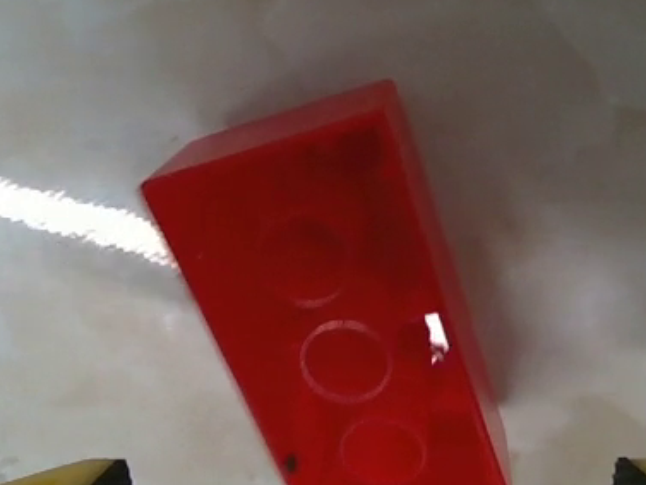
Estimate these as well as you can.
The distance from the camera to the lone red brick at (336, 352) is 9.0 centimeters.
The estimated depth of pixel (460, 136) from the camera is 9.8 centimeters.
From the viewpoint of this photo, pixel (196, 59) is 9.9 centimeters away.
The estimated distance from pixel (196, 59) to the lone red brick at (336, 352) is 4.7 centimeters.
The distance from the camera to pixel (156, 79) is 10.2 centimeters.
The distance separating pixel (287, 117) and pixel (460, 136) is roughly 2.5 centimeters.
